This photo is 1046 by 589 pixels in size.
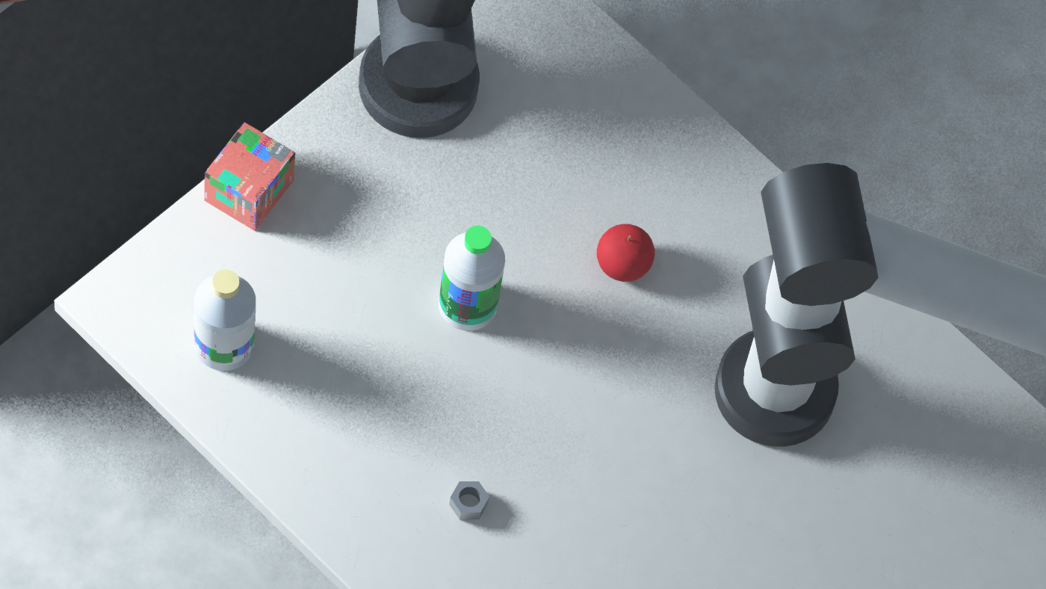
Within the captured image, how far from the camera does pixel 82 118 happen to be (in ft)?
16.074

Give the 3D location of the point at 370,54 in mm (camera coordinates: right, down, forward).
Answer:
(-181, -285, 4668)

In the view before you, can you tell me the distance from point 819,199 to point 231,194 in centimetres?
75.9

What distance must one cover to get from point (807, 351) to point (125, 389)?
122.4 centimetres

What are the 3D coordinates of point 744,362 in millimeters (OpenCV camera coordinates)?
(255, 79, 4523)

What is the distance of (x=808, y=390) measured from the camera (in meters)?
4.472

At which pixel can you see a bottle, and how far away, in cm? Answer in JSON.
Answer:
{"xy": [224, 321], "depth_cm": 440.1}

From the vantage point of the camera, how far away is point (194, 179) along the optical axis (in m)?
5.325

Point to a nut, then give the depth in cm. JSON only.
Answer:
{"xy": [473, 490], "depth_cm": 444.7}

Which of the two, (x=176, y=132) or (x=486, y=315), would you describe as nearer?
(x=486, y=315)

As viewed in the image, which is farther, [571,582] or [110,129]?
[110,129]

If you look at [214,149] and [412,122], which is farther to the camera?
[214,149]

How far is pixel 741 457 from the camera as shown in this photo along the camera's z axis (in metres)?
4.507

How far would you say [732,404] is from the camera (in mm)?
4497

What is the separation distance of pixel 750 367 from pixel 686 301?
16.2cm

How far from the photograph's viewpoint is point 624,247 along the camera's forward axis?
14.921 ft

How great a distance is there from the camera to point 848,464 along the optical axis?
4514mm

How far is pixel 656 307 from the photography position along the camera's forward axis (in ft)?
15.044

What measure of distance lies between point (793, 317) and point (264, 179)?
665 mm
